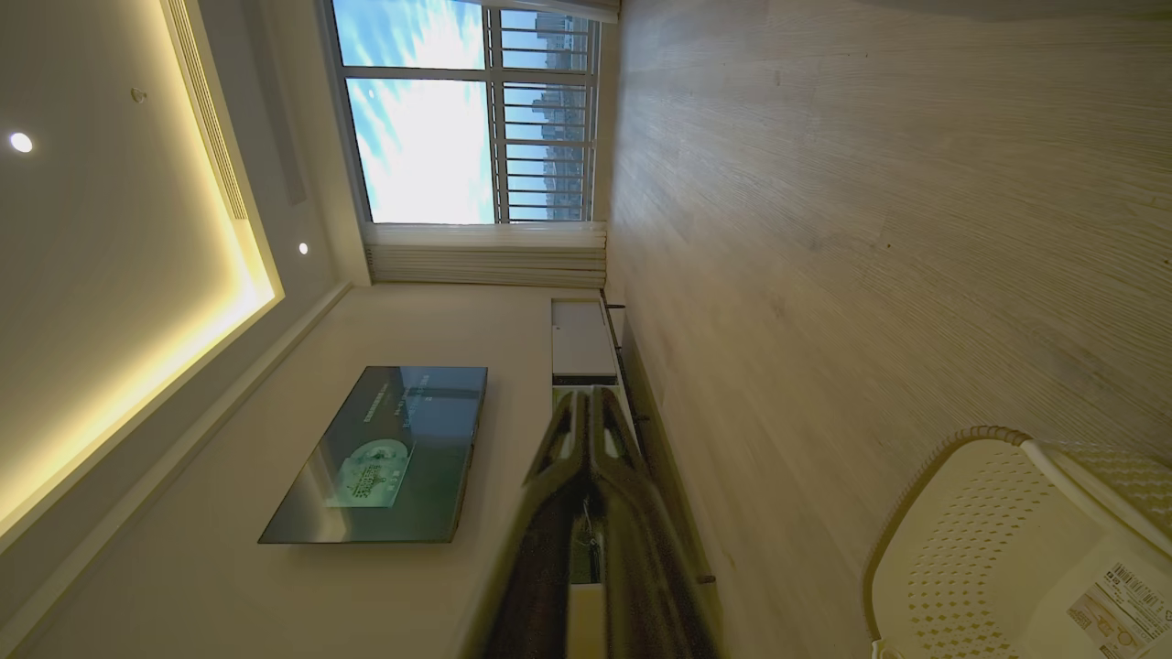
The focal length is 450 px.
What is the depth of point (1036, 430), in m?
0.454
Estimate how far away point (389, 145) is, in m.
4.094
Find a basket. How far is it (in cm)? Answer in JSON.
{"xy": [998, 540], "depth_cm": 43.2}
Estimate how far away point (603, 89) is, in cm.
351.9
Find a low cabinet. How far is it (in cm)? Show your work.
Location: (581, 342)
Endpoints: (552, 360), (618, 360)
Apparent size = 618 - 552 = 66 px
Actual size: about 33.1 cm
Distance = focal length * actual size / apparent size = 450 * 33.1 / 66 = 225.7 cm
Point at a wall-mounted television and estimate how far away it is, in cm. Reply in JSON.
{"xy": [385, 453], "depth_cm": 217.8}
